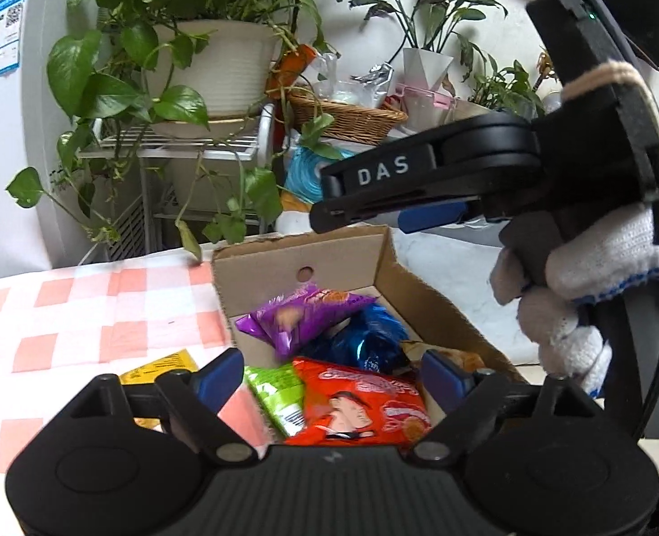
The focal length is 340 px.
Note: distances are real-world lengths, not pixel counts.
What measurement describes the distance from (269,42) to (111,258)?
458 millimetres

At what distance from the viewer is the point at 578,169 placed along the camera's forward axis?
0.267 feet

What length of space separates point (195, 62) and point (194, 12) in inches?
2.33

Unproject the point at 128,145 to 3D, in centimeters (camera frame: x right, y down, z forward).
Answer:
(-22.3, -13.7, 30.7)

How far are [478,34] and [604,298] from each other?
0.776m

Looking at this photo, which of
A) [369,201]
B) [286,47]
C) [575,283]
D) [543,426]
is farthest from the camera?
[286,47]

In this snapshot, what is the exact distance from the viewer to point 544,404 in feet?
0.228

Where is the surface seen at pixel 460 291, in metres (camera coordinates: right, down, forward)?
(0.236, 0.041, 0.573)

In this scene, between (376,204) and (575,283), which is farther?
(376,204)

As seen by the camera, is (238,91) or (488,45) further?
(488,45)

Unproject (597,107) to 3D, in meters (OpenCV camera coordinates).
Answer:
(0.077, -0.047, 0.065)

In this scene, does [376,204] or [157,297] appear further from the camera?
[157,297]

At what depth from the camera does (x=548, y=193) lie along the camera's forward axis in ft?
0.330

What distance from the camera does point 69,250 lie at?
1.270 feet

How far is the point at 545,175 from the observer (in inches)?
3.73

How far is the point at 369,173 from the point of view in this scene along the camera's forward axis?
118 mm

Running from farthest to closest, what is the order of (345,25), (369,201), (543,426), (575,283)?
(345,25) → (369,201) → (575,283) → (543,426)

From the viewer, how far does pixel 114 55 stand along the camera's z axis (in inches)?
10.84

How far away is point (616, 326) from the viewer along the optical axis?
0.090 meters

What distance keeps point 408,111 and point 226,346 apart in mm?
584

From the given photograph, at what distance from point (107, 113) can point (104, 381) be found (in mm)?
286

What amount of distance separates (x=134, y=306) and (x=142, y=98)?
22.1cm

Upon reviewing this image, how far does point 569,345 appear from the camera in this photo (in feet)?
0.325
